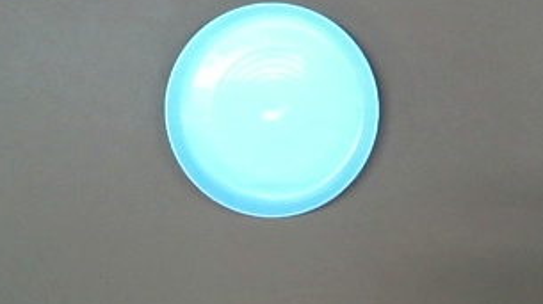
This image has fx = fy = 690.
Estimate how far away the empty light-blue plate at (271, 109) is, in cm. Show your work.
Actual span ≈ 18.9 cm
Opposite edges: (164, 111), (380, 111)
Span in pixels = 380 − 164 = 216 px
Depth = focal length × actual span / span in pixels = 690 × 18.9 / 216 = 60.4 cm
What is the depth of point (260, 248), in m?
0.622
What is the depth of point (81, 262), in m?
0.626
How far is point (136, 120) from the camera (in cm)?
62.0
